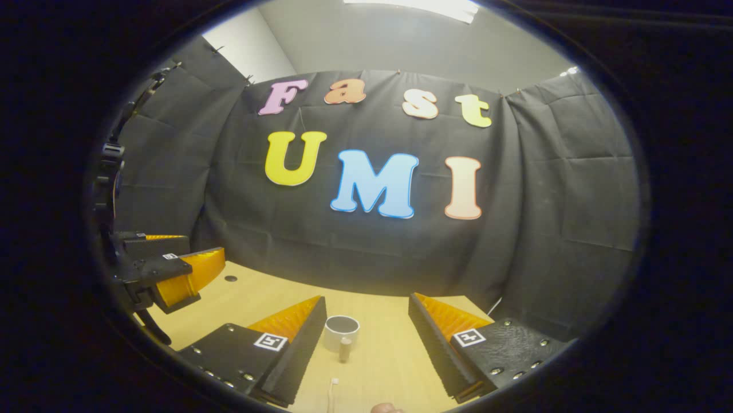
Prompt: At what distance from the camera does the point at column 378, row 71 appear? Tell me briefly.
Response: It's roughly 87.5 centimetres from the lens.

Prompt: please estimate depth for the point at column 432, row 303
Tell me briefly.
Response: Close to 11.5 centimetres.

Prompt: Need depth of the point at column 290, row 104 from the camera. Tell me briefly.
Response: 88.1 centimetres, roughly.

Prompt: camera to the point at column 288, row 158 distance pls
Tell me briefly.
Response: 84.3 centimetres, roughly.

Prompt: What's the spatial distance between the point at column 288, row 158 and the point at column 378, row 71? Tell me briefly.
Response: approx 87.8 centimetres

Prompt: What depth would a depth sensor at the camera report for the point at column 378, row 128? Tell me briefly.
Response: It's roughly 82.1 centimetres from the lens.

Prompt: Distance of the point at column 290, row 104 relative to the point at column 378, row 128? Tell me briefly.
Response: It comes to 60.1 centimetres.

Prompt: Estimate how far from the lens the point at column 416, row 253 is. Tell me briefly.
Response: Around 74.7 centimetres.

